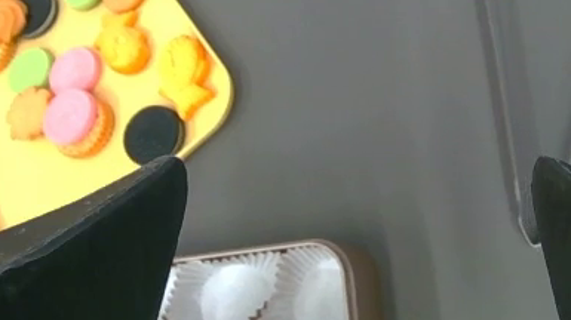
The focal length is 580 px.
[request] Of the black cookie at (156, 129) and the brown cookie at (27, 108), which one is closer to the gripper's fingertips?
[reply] the black cookie
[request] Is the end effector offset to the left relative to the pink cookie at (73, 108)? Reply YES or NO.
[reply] NO
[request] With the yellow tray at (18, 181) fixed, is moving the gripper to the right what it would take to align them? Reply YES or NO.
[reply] NO
